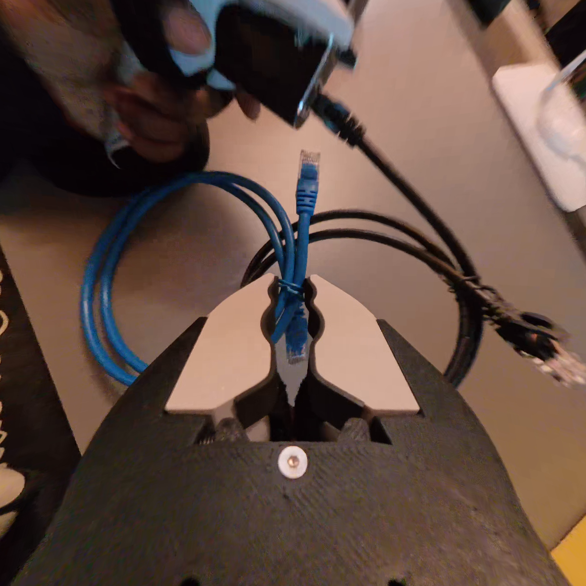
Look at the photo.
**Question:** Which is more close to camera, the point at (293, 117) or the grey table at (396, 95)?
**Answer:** point at (293, 117)

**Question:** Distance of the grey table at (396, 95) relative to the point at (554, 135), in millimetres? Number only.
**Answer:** 260

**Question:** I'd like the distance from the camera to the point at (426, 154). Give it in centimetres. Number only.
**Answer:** 28.3

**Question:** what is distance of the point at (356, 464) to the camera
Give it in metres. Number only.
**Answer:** 0.050

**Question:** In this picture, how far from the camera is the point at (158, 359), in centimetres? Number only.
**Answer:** 7.7

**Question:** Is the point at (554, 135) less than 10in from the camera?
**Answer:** No.

